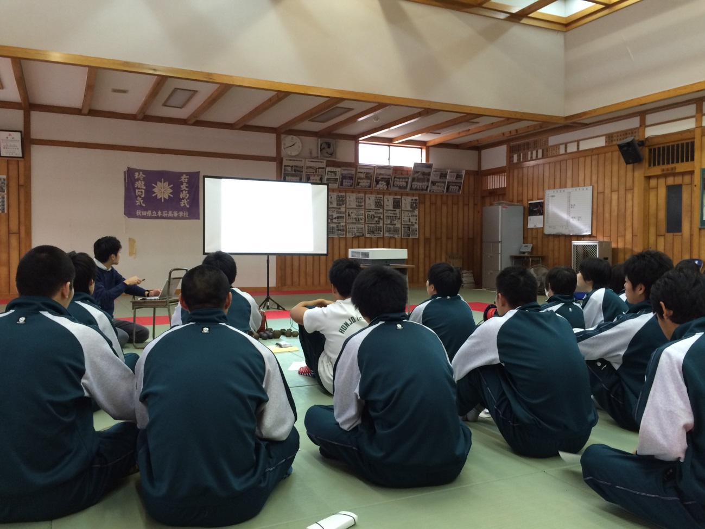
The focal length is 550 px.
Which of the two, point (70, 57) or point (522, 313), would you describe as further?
point (70, 57)

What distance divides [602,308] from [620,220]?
20.2ft

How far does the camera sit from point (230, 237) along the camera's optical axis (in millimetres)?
7016

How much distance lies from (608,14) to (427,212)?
16.2ft

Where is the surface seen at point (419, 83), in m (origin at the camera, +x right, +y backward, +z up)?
(0.88, -7.31, 2.39)

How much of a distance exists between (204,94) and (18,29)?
266 centimetres

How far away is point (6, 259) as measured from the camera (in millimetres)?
8523

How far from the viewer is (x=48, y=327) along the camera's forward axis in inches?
67.9

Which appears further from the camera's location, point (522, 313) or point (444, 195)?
point (444, 195)

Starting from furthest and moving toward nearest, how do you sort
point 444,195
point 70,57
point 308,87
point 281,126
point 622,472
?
point 444,195, point 281,126, point 308,87, point 70,57, point 622,472

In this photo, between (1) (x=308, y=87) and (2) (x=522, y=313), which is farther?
(1) (x=308, y=87)

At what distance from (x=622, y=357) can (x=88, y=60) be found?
5561mm

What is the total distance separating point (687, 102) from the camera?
310 inches

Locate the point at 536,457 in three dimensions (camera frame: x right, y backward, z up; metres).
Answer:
(0.83, -2.49, -0.87)

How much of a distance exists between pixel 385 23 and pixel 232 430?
645 centimetres

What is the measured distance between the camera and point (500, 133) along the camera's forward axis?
10438 millimetres

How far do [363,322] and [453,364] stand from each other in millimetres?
693

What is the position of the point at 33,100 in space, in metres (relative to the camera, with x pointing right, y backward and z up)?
(-4.78, -8.30, 2.46)

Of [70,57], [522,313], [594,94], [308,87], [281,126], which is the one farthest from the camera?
[281,126]

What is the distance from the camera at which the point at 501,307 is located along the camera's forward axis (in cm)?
258

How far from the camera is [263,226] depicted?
7195 millimetres

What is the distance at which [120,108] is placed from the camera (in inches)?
342

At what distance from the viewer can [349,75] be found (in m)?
6.91
